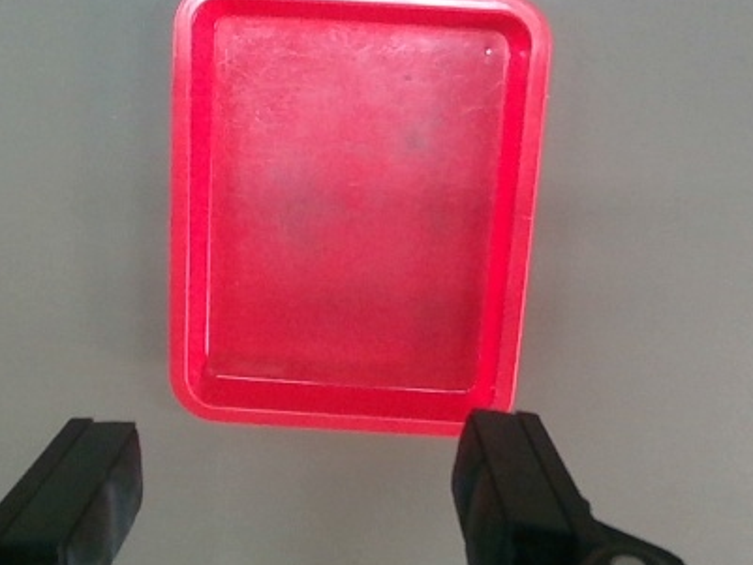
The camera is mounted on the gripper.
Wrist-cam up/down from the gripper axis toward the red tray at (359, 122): Up.
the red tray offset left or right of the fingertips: 2.1 cm to the right.
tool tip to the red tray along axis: 39.2 cm.
